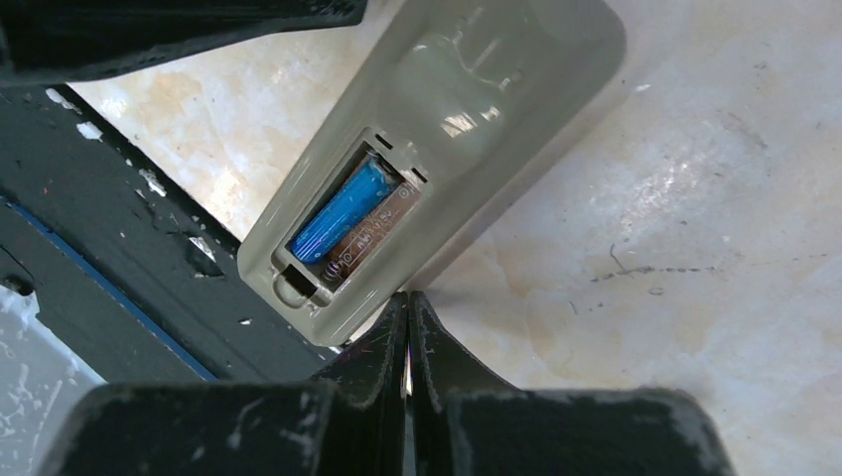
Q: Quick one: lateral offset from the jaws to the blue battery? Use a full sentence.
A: The side-to-side move that centers the gripper on the blue battery is 10 mm left.
